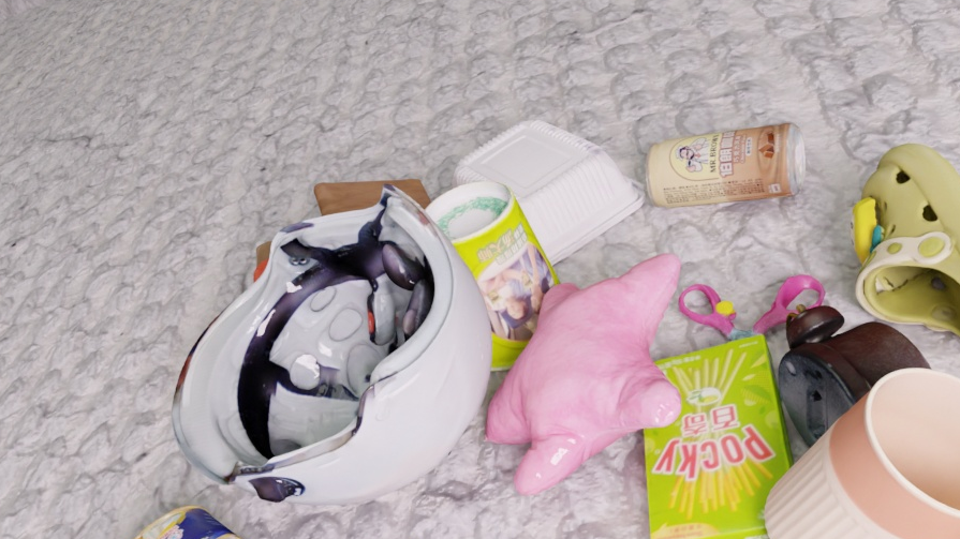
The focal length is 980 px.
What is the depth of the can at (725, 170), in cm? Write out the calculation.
Edge pixels: (645, 174), (805, 158)
Physical span ≈ 13.3 cm
Apparent span = √((805 − 645)² + (174 − 158)²) = 161 px
Distance = focal length × physical span ÷ apparent span = 980 × 13.3 ÷ 161 = 81.0 cm
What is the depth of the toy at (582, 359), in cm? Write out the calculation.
Edge pixels: (675, 256), (519, 492)
Physical span ≈ 19.7 cm
Apparent span = √((675 − 519)² + (492 − 256)²) = 283 px
Distance = focal length × physical span ÷ apparent span = 980 × 19.7 ÷ 283 = 68.2 cm
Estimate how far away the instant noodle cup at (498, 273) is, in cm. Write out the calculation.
Edge pixels: (441, 194), (512, 365)
Physical span ≈ 14.9 cm
Apparent span = √((512 − 441)² + (365 − 194)²) = 185 px
Distance = focal length × physical span ÷ apparent span = 980 × 14.9 ÷ 185 = 78.9 cm
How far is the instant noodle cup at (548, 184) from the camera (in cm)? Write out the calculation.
Edge pixels: (493, 138), (605, 231)
Physical span ≈ 13.6 cm
Apparent span = √((605 − 493)² + (231 − 138)²) = 146 px
Distance = focal length × physical span ÷ apparent span = 980 × 13.6 ÷ 146 = 91.3 cm
